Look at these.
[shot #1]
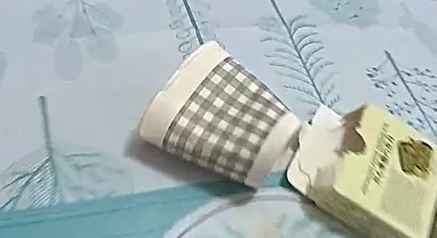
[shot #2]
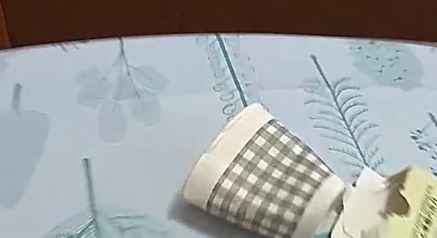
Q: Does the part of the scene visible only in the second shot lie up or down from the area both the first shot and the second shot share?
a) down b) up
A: b) up
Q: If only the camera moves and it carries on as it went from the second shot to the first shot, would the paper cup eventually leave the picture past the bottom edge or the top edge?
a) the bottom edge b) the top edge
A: b) the top edge
